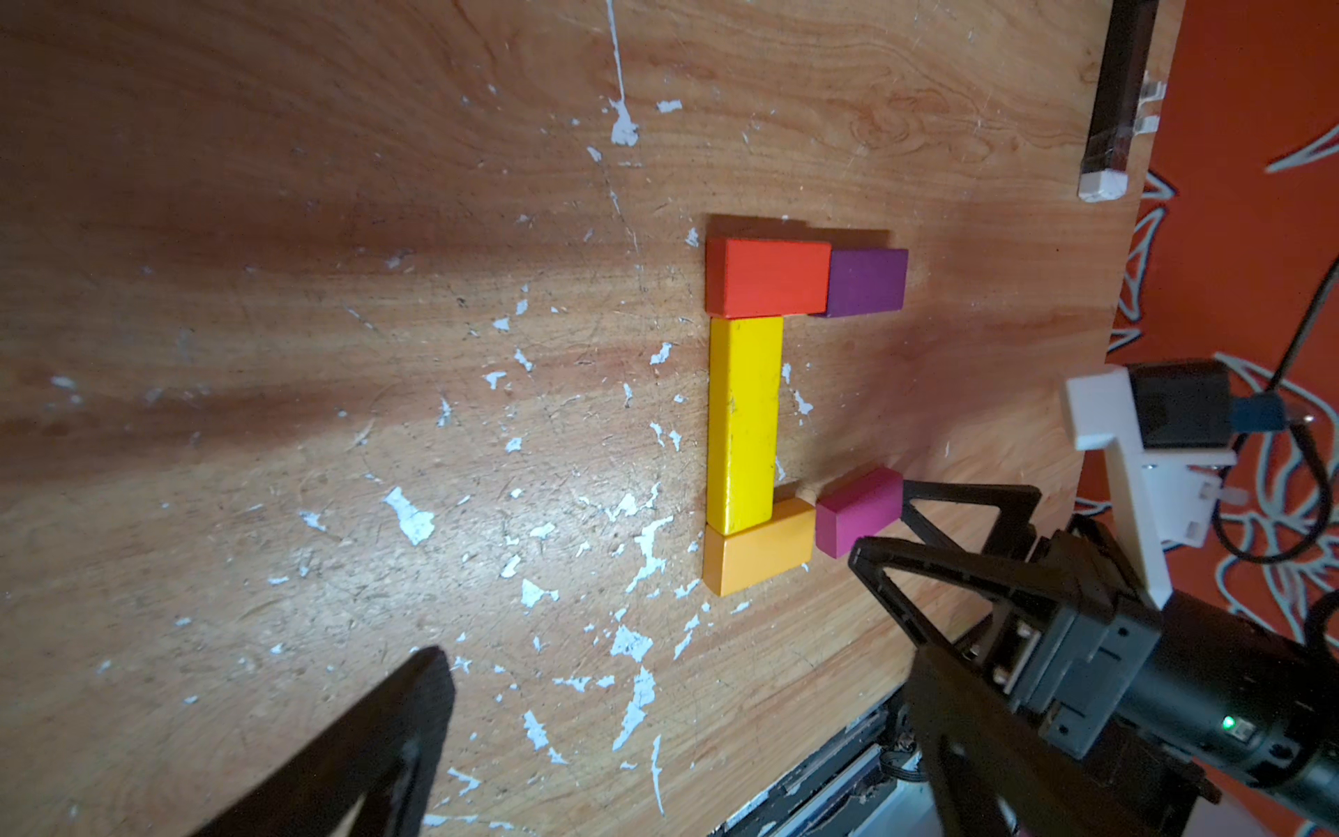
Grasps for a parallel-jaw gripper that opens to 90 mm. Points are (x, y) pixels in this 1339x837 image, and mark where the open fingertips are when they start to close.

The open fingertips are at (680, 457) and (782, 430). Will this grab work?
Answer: Yes

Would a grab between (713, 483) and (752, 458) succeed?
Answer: No

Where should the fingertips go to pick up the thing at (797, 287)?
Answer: [[671, 447], [790, 419]]

